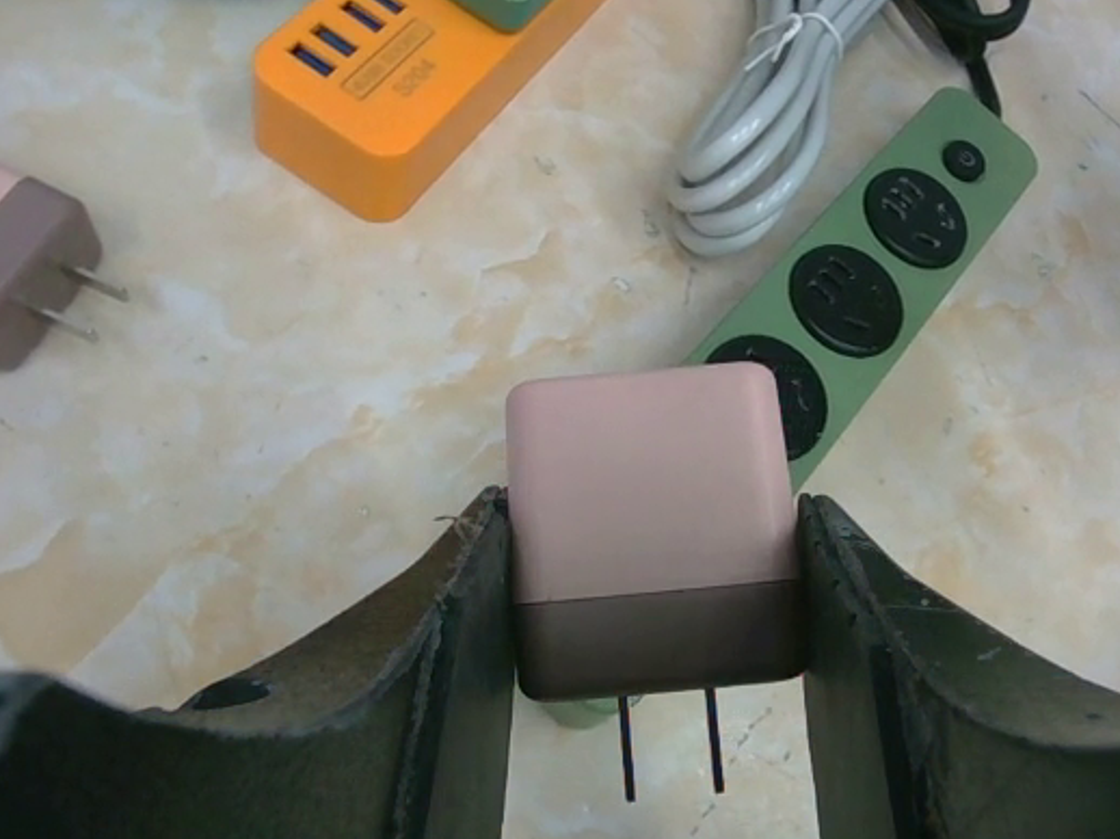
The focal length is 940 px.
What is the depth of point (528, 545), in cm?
12.8
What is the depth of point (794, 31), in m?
0.297
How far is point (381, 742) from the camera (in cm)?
6.9
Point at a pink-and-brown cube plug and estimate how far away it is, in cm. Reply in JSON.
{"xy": [649, 483], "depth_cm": 12.9}
